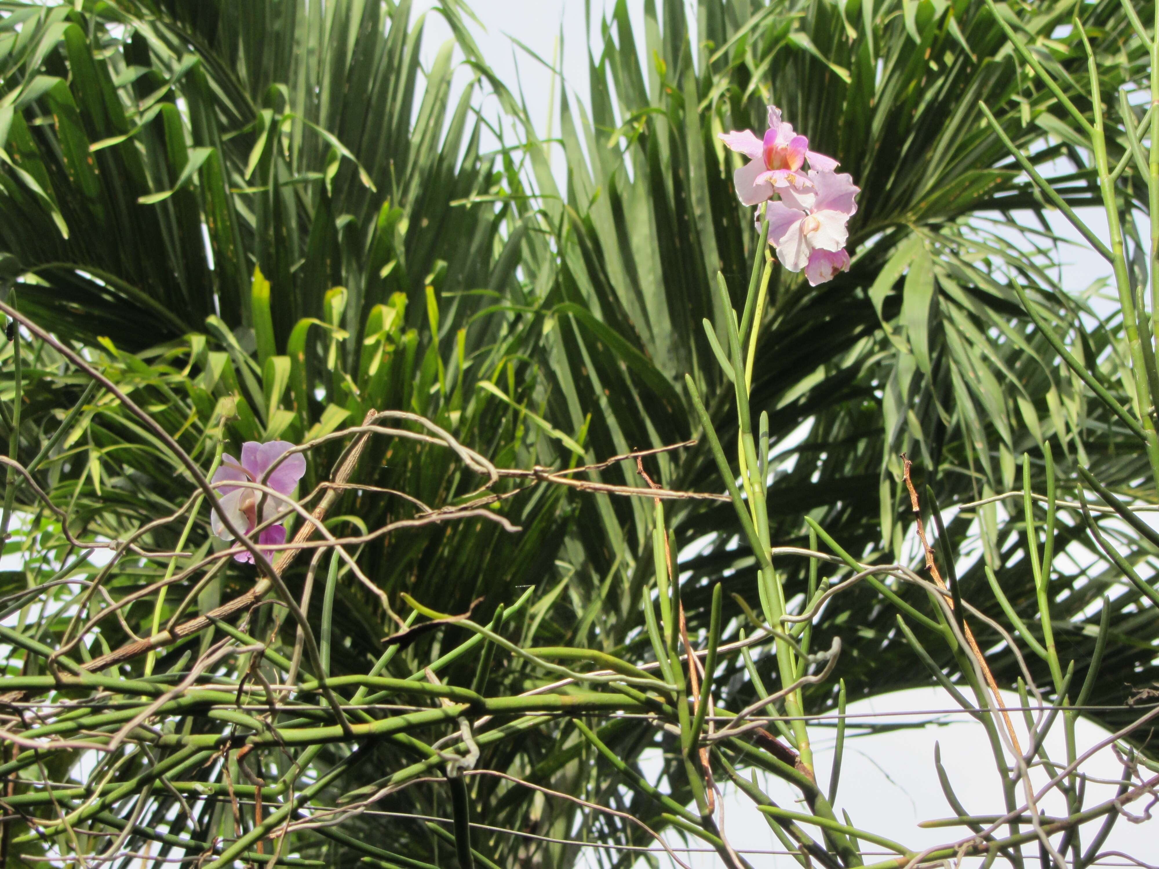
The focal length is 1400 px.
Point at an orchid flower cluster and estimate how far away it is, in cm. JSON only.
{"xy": [799, 201], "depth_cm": 84.9}
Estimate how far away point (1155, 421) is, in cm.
71.2
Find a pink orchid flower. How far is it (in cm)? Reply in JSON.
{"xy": [253, 497], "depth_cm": 78.1}
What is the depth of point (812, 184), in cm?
85.5
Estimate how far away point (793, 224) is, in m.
0.861
